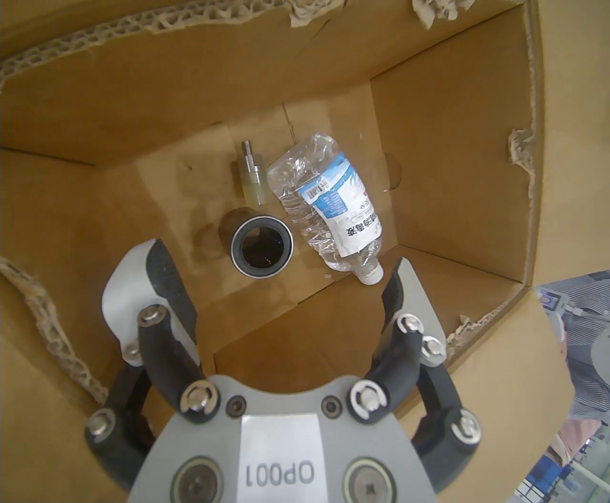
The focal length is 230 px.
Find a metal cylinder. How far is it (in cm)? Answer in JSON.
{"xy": [259, 245], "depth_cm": 20.8}
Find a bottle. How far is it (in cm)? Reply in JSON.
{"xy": [320, 191], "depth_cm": 19.9}
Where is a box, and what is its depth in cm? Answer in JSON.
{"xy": [479, 156], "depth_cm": 19.0}
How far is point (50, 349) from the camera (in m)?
0.070
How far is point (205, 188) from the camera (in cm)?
21.5
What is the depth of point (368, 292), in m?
0.268
